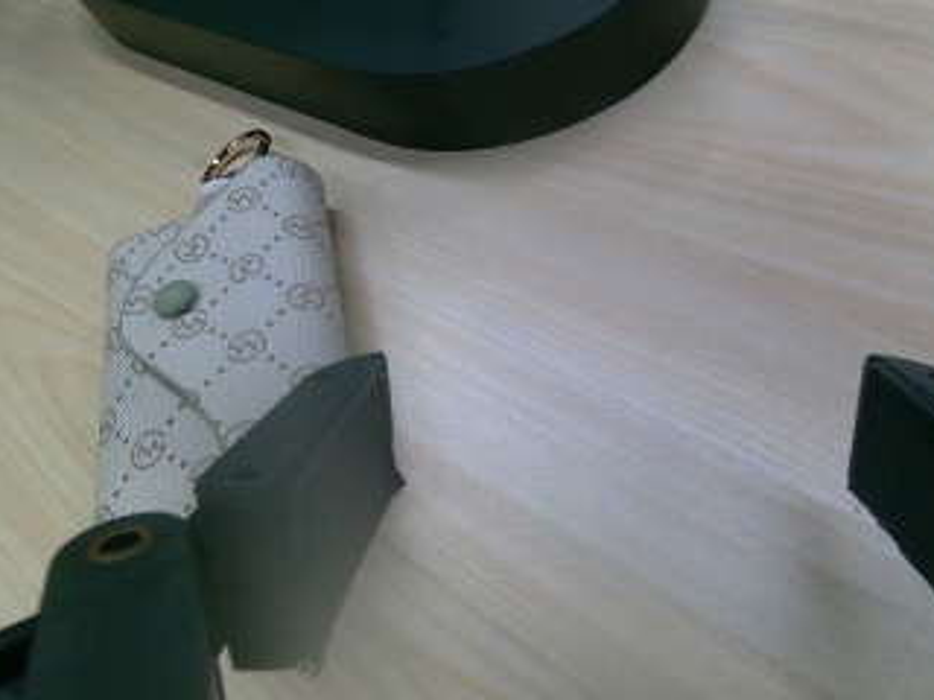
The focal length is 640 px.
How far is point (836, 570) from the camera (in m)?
0.123
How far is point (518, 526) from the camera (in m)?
0.140
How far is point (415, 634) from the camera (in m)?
0.133
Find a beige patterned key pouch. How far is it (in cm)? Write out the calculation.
Pixel: (223, 313)
Opposite edges: (100, 430), (325, 205)
Apparent size = √((325 - 100)² + (430 - 205)²) = 318 px
True size ≈ 7.8 cm
Depth = focal length × true size / apparent size = 640 × 7.8 / 318 = 15.7 cm
